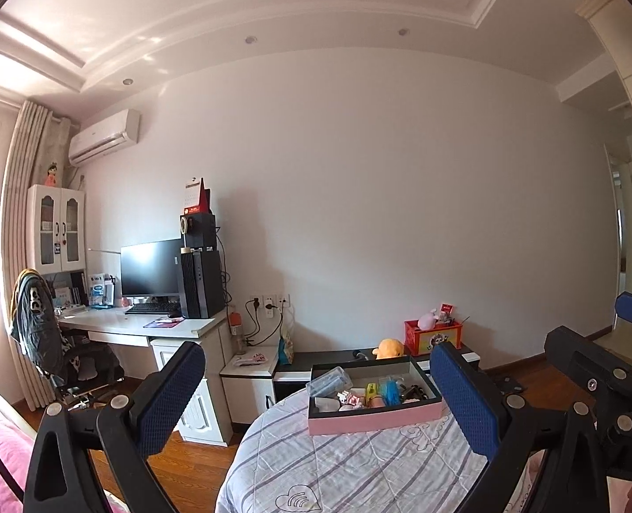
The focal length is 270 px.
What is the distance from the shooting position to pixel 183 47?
133.2cm

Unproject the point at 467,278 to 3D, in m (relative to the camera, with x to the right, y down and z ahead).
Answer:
(1.029, 0.145, 1.647)

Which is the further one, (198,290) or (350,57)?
(350,57)

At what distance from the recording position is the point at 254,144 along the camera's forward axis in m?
1.686

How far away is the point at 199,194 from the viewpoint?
143.1 centimetres

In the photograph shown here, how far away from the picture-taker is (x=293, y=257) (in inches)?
66.28

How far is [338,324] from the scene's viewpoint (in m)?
1.679

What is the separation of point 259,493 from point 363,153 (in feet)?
5.781

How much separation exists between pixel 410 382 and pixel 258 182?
1.468 m

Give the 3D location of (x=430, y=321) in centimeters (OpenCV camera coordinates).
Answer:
(68.7, 38.5, 149.1)

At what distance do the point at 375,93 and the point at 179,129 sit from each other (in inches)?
57.21

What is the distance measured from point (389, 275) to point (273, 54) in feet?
6.136

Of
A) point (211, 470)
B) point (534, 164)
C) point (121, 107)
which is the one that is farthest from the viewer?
point (121, 107)

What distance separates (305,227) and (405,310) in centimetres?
83.1

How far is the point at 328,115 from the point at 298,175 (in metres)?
0.489

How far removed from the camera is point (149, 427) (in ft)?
0.202

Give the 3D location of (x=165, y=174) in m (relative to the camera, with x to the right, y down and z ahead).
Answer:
(-1.101, -0.612, 1.713)

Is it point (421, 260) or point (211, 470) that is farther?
point (421, 260)

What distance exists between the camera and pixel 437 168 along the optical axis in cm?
164.8

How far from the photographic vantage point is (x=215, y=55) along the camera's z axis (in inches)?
60.70

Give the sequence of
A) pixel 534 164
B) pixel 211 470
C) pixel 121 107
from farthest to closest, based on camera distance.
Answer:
pixel 121 107 > pixel 534 164 > pixel 211 470

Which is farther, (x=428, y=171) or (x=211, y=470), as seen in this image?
(x=428, y=171)

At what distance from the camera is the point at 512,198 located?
5.335 ft
